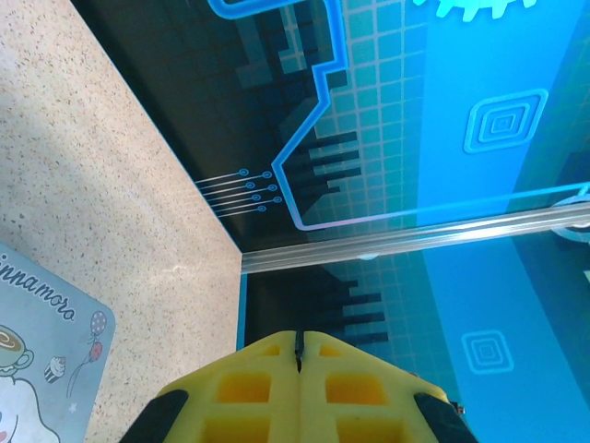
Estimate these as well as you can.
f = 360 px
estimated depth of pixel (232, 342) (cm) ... 70.0
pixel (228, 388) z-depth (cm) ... 6.9
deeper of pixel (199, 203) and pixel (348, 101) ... pixel (199, 203)
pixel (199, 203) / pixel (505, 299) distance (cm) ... 62.6
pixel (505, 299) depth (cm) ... 71.0
